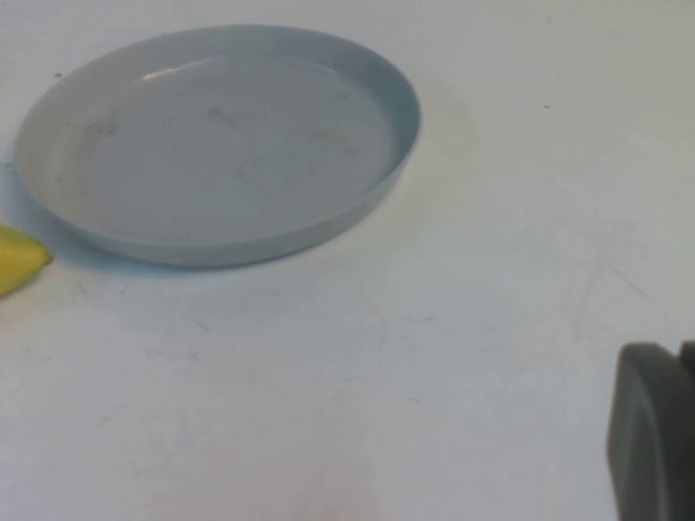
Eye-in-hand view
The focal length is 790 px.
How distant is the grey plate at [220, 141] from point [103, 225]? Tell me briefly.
7.5 centimeters
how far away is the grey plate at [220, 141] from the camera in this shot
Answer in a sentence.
It's about 38.4 centimeters away.
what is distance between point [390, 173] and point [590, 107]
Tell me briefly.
Approximately 11.9 centimeters.
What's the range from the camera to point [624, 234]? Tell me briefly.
Around 33.1 centimeters.
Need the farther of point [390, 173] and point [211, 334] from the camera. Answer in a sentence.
Point [390, 173] is more distant.
